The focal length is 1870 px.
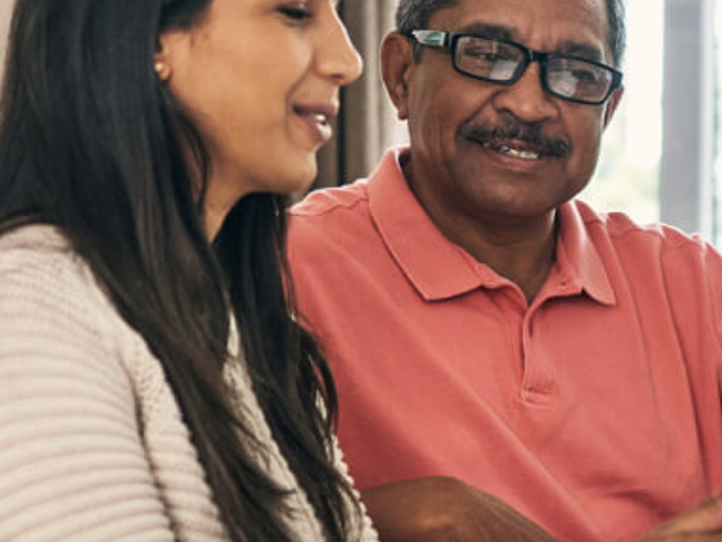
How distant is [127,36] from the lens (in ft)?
3.58

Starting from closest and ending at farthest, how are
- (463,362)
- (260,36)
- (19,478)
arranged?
(19,478)
(260,36)
(463,362)

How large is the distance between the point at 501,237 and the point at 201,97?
689mm

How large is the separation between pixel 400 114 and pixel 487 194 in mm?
156

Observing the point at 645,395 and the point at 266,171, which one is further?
the point at 645,395

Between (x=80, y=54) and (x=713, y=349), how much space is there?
86 cm

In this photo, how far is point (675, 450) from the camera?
5.64 feet

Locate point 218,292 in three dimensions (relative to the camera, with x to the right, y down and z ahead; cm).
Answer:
(-9, 1, 115)

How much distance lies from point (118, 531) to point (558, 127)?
0.88 m

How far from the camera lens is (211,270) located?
45.3 inches

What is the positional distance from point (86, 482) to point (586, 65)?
3.01ft

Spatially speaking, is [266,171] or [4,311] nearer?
[4,311]

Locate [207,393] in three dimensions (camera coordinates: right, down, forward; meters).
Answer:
(-0.09, 0.07, 1.07)

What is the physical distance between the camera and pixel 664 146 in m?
2.81

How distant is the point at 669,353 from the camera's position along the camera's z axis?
1755 mm

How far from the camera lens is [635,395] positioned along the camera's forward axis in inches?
67.4

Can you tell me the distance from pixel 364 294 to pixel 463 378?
114 millimetres

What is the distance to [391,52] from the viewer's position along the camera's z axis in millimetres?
1807

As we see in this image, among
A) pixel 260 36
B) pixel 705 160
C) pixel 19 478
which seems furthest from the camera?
pixel 705 160

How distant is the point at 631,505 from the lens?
5.52 ft

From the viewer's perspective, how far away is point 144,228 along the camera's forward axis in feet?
3.55

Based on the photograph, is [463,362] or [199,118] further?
[463,362]

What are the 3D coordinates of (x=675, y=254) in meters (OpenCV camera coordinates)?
(0.29, -0.02, 1.83)
